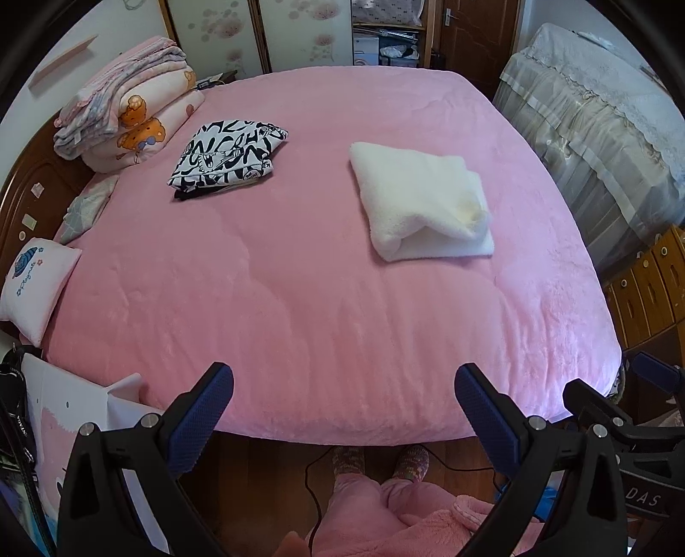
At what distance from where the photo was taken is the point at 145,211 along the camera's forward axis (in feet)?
2.141

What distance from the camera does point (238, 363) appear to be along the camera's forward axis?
43.7 centimetres

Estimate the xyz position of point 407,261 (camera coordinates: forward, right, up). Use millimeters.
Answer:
(511, 133, 58)

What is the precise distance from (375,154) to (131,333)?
718mm

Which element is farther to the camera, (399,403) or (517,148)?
(517,148)

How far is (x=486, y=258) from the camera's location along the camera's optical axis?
0.503 metres

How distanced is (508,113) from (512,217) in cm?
147.4

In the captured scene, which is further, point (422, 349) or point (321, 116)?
point (321, 116)

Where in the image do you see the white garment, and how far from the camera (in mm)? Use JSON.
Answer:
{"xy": [420, 201], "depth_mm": 465}

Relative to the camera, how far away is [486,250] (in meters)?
0.499

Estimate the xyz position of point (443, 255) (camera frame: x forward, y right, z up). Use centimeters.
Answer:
(50.4, 20.8, 7.2)

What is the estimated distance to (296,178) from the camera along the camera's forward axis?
0.644 m

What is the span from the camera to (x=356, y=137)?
0.723 metres

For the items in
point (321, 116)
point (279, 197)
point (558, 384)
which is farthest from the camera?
point (321, 116)

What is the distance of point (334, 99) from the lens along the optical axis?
897mm

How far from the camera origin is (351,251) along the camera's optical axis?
1.736ft

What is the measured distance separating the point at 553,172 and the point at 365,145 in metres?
1.164

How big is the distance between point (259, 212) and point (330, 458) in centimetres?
82.1

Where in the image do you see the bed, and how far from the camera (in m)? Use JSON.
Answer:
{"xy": [299, 278], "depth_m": 0.507}
